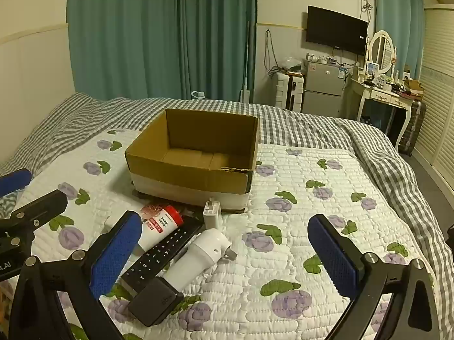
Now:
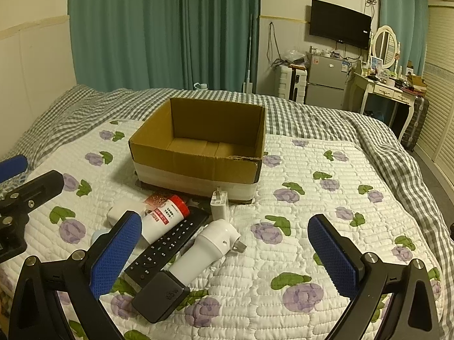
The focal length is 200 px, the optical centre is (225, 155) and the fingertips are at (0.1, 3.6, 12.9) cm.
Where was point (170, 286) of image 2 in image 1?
[164, 291]
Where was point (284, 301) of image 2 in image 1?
[273, 308]
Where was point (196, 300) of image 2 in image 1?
[189, 305]
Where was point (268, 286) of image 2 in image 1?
[258, 293]
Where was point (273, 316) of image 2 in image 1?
[262, 322]
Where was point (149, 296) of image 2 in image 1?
[145, 301]
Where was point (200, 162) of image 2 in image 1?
[193, 173]
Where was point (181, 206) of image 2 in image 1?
[175, 216]
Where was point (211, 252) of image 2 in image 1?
[203, 260]
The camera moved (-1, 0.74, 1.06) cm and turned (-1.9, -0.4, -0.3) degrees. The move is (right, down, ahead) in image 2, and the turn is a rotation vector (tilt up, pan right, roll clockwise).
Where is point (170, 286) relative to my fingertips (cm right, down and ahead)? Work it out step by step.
In image 1: (164, 291)
Lens distortion: too large to triangulate
Depth ~ 19.2 cm
Right of the camera ~ -6.5 cm
Down from the camera ~ 15.3 cm
From the fingertips = (right, down, depth) - fingertips = (-6.5, 15.3, 19.2) - (0.1, 3.6, 12.9) = (-6.6, 11.7, 6.3) cm
Would closing now pinch that exact spot? no
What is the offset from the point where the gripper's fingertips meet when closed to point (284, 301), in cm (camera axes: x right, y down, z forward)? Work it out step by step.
In image 1: (273, 308)
Lens distortion: too large to triangulate
Depth ~ 17.4 cm
Right of the camera ~ 6.6 cm
Down from the camera ~ 16.5 cm
From the fingertips = (right, down, depth) - fingertips = (6.6, 16.5, 17.4) - (0.1, 3.6, 12.9) = (6.5, 12.9, 4.5) cm
Would closing now pinch that exact spot? no
